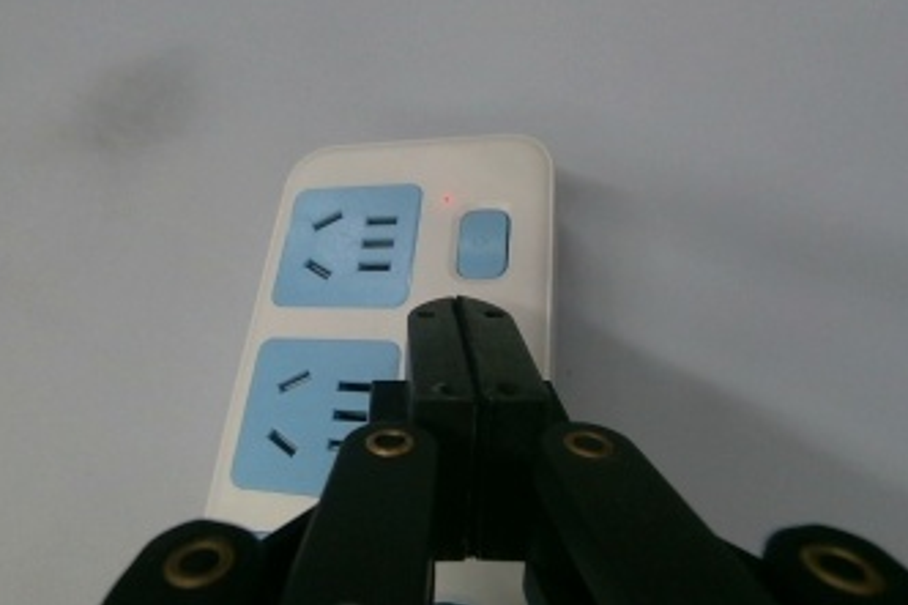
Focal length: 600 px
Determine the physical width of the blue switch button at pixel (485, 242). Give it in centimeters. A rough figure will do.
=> 1 centimeter.
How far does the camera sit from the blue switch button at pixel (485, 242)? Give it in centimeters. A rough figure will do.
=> 14 centimeters.
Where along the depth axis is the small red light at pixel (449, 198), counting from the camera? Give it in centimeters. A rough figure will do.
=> 14 centimeters.
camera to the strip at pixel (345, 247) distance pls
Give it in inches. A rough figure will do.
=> 6 inches.
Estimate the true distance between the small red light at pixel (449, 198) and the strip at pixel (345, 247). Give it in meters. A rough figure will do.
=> 0.03 meters.
